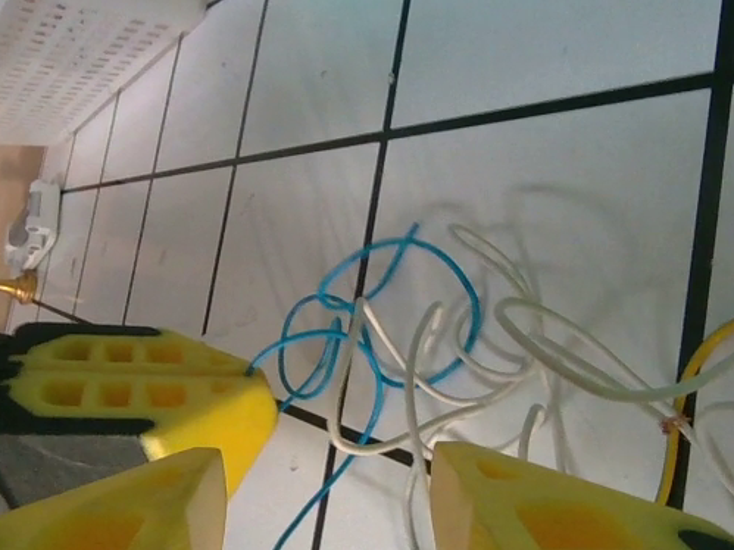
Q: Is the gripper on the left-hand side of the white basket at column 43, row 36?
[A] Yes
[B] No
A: B
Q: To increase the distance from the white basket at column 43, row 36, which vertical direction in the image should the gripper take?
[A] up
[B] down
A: B
